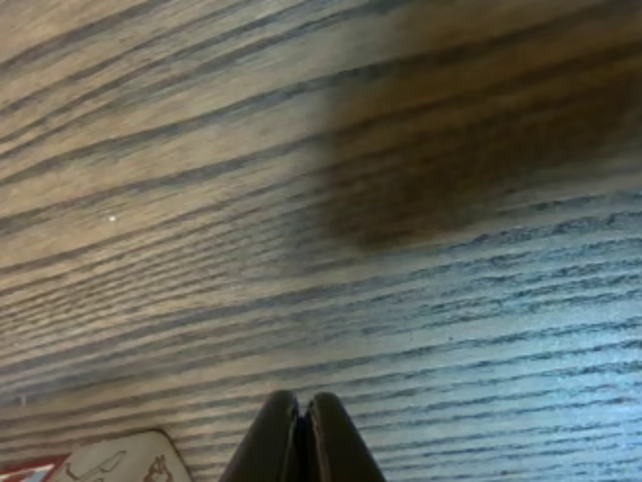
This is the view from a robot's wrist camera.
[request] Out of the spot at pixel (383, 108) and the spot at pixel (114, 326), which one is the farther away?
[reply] spot at pixel (114, 326)
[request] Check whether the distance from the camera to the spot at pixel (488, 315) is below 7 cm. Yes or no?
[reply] no
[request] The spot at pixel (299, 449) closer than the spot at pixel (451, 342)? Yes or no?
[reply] yes
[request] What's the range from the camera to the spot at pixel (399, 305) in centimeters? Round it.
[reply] 12
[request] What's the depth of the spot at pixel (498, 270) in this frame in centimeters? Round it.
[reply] 11
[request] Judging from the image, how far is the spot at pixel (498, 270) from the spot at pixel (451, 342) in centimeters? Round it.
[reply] 2
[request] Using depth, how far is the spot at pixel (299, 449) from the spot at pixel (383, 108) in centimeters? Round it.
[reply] 6
